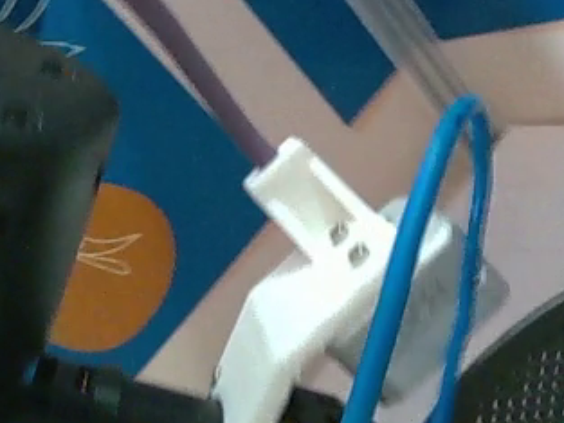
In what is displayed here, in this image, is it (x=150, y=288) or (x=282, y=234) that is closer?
(x=150, y=288)

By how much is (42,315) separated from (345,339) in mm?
66

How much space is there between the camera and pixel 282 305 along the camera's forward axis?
0.577ft

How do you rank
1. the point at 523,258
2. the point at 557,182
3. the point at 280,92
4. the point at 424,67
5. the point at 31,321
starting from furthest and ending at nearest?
the point at 424,67 → the point at 280,92 → the point at 557,182 → the point at 523,258 → the point at 31,321

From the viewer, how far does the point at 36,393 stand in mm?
167

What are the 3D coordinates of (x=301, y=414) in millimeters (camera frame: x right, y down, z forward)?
(6, 55, 192)

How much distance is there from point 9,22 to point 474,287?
1.897 ft

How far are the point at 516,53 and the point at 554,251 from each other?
0.228m

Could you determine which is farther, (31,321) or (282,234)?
(282,234)

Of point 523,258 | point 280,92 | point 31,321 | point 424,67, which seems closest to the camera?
point 31,321

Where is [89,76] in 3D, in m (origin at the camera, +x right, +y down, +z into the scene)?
(-0.041, -0.029, 0.154)

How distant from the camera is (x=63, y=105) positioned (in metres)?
0.137

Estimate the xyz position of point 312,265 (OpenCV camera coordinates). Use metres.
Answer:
(0.008, 0.014, 0.177)

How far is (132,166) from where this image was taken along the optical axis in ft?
2.277

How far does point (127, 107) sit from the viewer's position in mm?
688

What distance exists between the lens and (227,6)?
725 millimetres

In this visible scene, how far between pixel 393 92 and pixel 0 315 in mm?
734

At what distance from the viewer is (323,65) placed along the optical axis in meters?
0.782

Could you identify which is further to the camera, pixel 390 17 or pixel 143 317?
pixel 390 17

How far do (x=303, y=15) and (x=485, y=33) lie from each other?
0.641 feet

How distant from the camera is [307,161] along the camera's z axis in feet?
0.612

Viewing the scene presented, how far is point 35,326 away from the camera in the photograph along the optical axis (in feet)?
0.471

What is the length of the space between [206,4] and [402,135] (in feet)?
0.911
